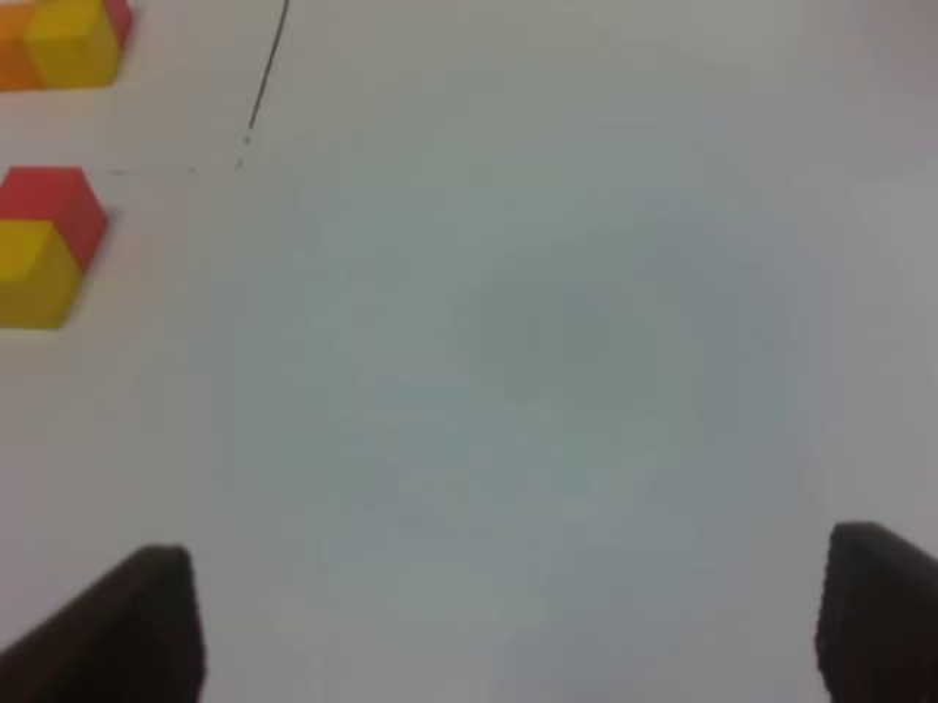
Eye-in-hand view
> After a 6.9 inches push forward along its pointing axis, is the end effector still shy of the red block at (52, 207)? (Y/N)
Y
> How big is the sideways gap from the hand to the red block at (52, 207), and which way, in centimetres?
left: 22.0 centimetres
